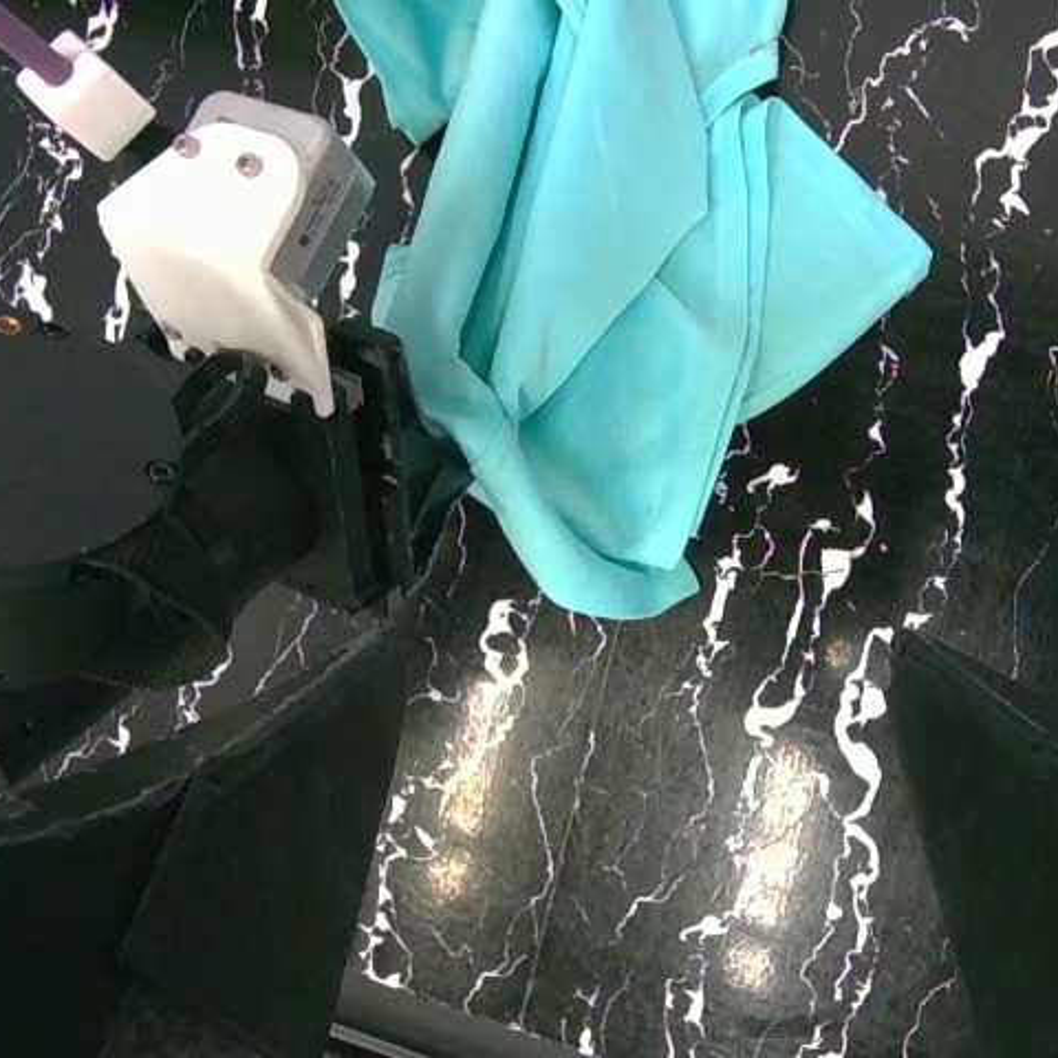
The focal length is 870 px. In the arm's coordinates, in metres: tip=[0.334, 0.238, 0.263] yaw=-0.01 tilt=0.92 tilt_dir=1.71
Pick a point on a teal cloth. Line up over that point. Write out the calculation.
Teal cloth: pixel (646, 254)
Where the gripper would land: (751, 602)
Gap right in the picture: about -0.042 m
Gap up in the picture: about 0.151 m
Picture right, in the arm's axes = (cos(yaw), sin(yaw)) = (cos(-0.01), sin(-0.01)) = (1.000, -0.010)
Picture up, in the arm's axes = (-sin(yaw), cos(yaw)) = (0.010, 1.000)
Move = gap right * picture right + gap up * picture up = -0.042 * (1.000, -0.010) + 0.151 * (0.010, 1.000) = (-0.040, 0.151) m
Target = tip + move = (0.334, 0.238) + (-0.040, 0.151) = (0.294, 0.389) m
Length of the move = sqrt((-0.040)^2 + 0.151^2) = 0.156 m
Lined up to begin with (within 0.02 m)? 0.156 >= 0.02, so no
